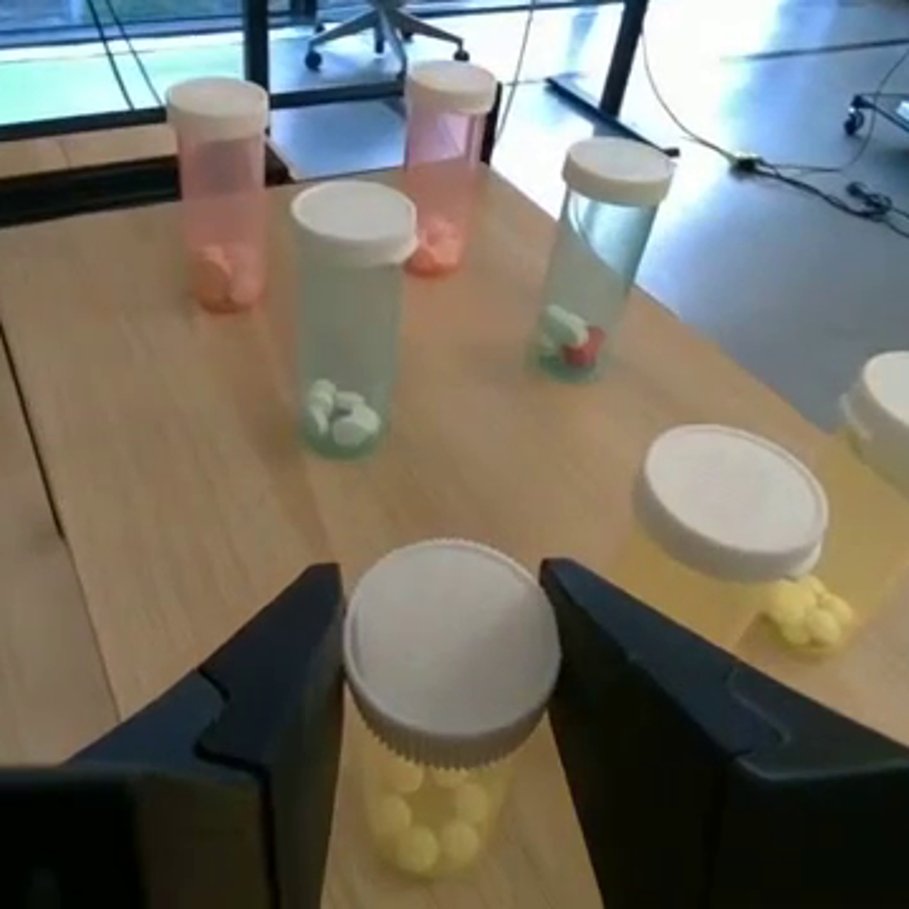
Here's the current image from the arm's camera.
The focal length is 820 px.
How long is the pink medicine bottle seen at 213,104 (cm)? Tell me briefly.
6 cm end to end.

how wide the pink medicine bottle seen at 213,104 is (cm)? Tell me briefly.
Close to 2 cm.

